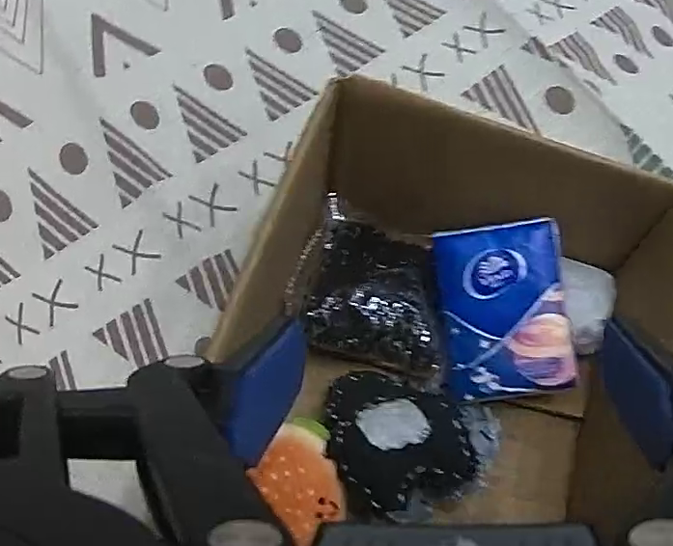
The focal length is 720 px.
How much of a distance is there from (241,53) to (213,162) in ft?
0.23

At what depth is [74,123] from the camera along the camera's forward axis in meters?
0.34

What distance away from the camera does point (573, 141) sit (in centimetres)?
36.9

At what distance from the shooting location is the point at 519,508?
290 millimetres

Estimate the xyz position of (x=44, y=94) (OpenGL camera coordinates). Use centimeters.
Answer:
(-15.5, 8.7, -34.7)

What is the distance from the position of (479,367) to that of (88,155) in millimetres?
211

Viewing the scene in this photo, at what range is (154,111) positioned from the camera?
355 millimetres

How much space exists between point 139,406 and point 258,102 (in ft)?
0.96

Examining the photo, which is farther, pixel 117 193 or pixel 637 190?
pixel 117 193

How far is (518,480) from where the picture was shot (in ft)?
0.97

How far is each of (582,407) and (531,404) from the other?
0.95 inches

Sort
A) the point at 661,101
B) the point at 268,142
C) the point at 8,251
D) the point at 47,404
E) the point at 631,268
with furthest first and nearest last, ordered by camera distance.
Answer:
the point at 661,101 → the point at 268,142 → the point at 8,251 → the point at 631,268 → the point at 47,404

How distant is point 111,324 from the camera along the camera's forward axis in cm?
31.3

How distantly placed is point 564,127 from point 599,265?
0.10 m

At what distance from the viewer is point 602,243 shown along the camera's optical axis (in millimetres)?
299

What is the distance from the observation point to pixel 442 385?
0.950ft

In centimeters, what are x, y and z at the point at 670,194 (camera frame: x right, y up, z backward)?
(13.2, 2.9, -26.3)

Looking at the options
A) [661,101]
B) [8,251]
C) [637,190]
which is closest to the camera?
[637,190]

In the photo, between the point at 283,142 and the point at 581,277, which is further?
the point at 283,142

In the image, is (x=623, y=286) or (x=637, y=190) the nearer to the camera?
(x=637, y=190)

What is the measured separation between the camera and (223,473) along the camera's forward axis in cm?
8.0

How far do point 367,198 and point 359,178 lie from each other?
0.01 m

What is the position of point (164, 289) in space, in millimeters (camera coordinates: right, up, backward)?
(-79, -9, -323)
